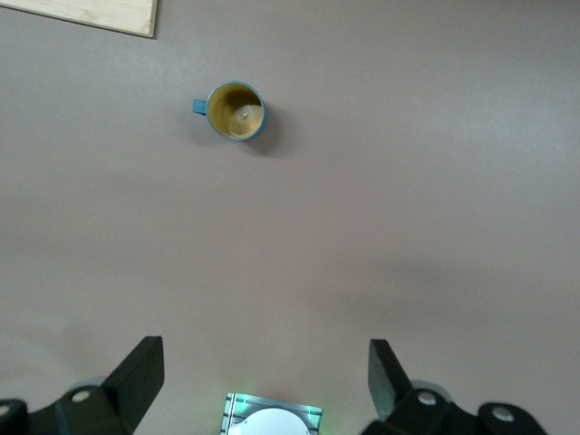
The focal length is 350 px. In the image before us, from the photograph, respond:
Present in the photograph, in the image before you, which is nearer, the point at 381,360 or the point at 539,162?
the point at 381,360

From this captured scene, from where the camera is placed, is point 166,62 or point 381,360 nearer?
point 381,360

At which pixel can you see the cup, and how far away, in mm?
[236, 111], 583 mm

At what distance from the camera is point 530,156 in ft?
1.935

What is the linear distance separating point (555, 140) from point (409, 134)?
0.248 m

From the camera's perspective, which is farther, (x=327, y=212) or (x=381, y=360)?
(x=327, y=212)

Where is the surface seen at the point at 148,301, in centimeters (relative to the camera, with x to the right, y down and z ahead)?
(-27.1, 15.5, 65.6)

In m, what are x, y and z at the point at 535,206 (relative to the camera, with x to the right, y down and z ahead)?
(0.424, -0.022, 0.607)

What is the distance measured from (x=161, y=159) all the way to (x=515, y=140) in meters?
0.601

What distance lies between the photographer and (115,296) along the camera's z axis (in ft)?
2.151

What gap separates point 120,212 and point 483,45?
670mm

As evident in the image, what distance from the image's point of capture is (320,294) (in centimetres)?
64.7

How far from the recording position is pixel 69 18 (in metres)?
0.551

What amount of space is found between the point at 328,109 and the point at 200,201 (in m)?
0.270

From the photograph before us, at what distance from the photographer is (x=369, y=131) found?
23.10 inches

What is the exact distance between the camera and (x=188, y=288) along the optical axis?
0.650 m

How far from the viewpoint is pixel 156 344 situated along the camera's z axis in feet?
0.474

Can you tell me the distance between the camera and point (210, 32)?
22.04 inches
